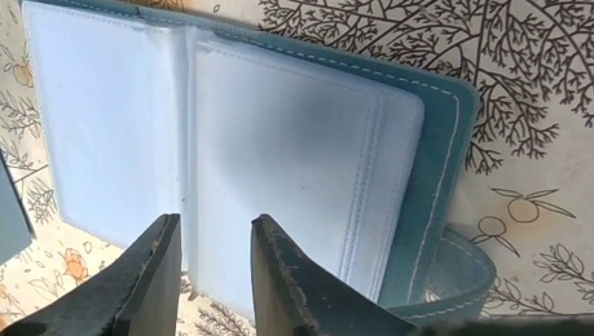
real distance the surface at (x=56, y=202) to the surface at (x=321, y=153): 13.8 centimetres
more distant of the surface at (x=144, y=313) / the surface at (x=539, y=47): the surface at (x=539, y=47)
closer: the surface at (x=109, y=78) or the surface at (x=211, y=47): the surface at (x=211, y=47)
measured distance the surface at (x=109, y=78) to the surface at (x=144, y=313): 11.6 centimetres
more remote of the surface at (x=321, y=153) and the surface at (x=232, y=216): the surface at (x=232, y=216)
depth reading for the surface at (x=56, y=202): 23.1 centimetres
